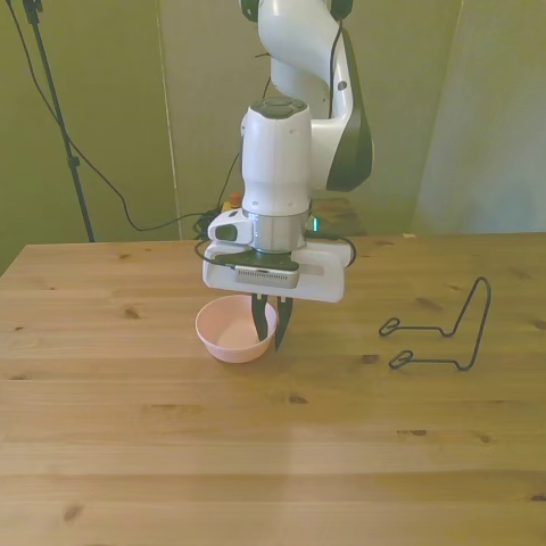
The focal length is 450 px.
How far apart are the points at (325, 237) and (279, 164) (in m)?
0.120
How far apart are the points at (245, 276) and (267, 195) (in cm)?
13.1
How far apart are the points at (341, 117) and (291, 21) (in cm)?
17.2
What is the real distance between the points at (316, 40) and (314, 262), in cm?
32.6
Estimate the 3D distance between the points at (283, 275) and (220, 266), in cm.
9.0
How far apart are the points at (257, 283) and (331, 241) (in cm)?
11.6
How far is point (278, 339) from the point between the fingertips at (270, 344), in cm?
2.5
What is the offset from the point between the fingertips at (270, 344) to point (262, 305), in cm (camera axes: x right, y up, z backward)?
-1.5, 6.1, 3.6
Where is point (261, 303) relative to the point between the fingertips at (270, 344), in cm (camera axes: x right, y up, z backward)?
-1.7, 6.4, 3.7
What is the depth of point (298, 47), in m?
0.669
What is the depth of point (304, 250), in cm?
58.8
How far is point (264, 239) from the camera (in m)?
0.569
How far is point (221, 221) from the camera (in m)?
0.608
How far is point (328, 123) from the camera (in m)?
0.604
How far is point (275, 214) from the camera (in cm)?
56.1
